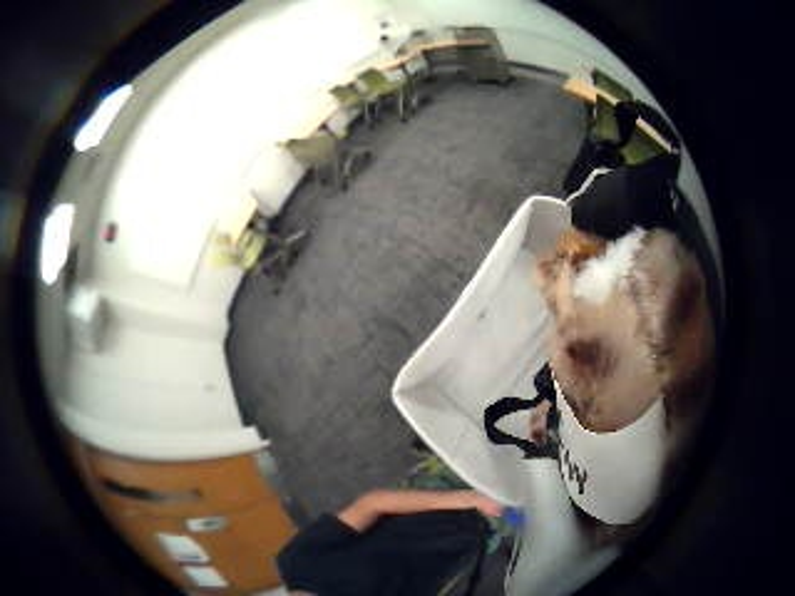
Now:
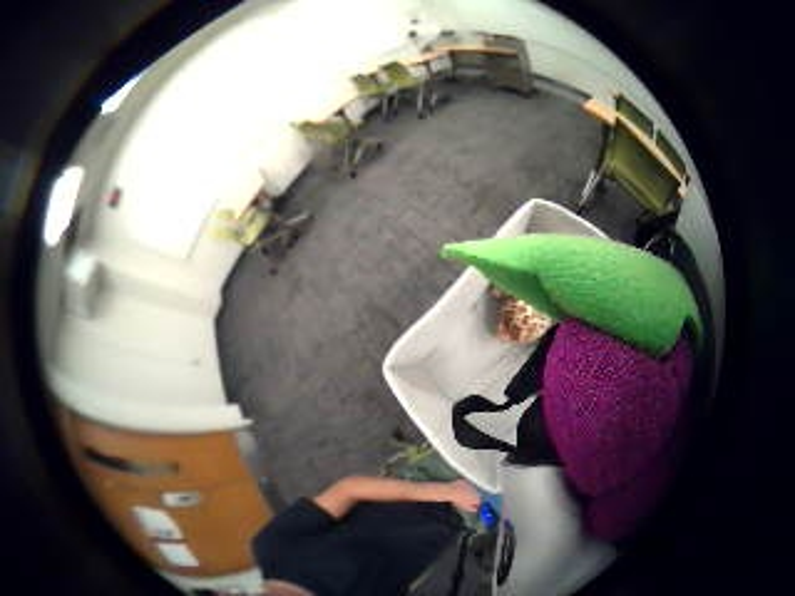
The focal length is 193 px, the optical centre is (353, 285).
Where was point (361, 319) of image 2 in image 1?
[369, 331]
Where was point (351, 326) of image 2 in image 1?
[359, 339]
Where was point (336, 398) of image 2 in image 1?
[352, 413]
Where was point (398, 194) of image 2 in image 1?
[392, 201]
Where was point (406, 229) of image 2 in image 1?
[403, 235]
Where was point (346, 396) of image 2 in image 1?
[362, 409]
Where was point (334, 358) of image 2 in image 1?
[345, 373]
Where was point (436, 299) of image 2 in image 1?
[440, 305]
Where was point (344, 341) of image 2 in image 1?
[353, 355]
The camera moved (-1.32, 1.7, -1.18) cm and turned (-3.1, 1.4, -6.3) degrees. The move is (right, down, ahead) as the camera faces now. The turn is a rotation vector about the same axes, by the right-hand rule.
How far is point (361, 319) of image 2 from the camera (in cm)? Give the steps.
In image 1: (369, 331)
Lens distortion: small
Without the rotation = (369, 331) rotated by (3.1, -1.4, 6.3) degrees = (360, 321)
Disparity in y = 321 - 319 = 2 px, too small to triangulate
Depth by eye ≈ 146.2 cm
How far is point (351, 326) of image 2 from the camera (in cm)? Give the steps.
In image 1: (359, 339)
Lens distortion: small
Without the rotation = (359, 339) rotated by (3.1, -1.4, 6.3) degrees = (349, 328)
Disparity in x = 349 - 351 = -2 px, too small to triangulate
Depth by eye ≈ 149.9 cm
